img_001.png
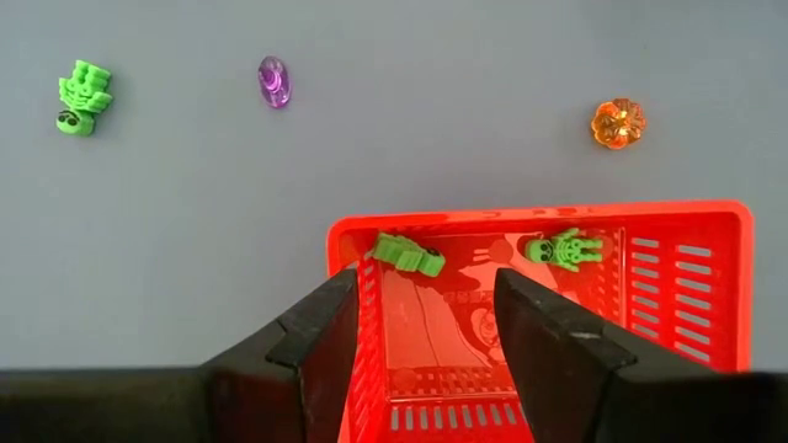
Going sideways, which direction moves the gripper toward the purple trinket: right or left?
left
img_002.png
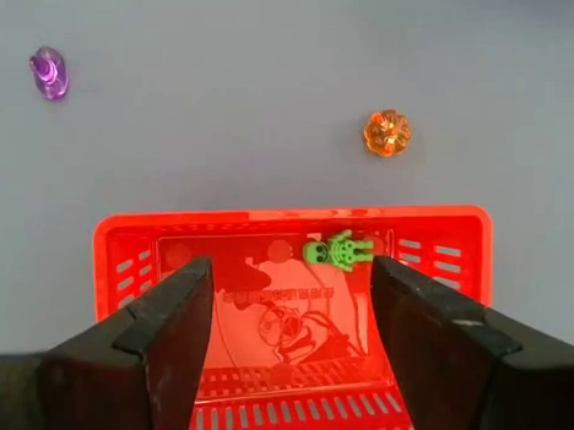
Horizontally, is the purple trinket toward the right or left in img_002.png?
left
